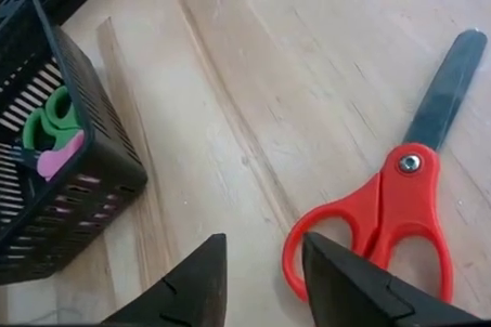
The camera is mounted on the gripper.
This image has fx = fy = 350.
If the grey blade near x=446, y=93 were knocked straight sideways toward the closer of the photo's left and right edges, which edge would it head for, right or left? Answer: right
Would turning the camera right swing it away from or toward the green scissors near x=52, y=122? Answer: away from
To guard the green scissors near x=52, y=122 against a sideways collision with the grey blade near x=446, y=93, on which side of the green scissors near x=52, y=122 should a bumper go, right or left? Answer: right
